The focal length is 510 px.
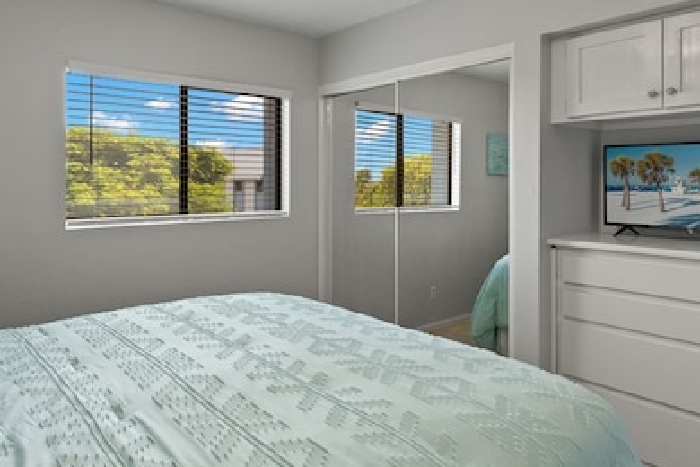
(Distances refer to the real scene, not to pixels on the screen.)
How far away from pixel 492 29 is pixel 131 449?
279cm

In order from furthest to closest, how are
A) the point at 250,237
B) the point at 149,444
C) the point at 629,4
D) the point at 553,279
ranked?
1. the point at 250,237
2. the point at 553,279
3. the point at 629,4
4. the point at 149,444

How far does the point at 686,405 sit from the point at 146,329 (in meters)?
2.34

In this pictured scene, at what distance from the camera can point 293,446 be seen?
3.90ft

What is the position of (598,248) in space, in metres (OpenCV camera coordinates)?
(1.19, 0.05, 2.74)

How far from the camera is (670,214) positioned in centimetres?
291

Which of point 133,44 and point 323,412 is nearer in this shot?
point 323,412

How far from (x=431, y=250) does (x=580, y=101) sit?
1.30 m

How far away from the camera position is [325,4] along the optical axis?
10.6 ft

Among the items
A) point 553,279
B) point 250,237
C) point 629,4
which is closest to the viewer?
point 629,4

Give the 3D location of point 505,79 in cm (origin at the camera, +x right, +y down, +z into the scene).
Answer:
(86, -89, 299)

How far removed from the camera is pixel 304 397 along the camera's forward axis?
56.3 inches

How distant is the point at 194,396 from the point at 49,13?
2394mm

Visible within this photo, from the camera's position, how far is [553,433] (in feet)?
4.50

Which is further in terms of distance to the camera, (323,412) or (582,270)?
(582,270)

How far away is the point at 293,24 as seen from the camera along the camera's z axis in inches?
142

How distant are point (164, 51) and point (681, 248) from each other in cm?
299

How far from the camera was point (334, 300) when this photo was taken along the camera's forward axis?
419 centimetres

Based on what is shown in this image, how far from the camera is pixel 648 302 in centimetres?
262

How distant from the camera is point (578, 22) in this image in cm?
265

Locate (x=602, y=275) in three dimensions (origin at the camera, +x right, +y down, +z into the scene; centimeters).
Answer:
(121, 19, 276)

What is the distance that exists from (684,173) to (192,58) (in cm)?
289
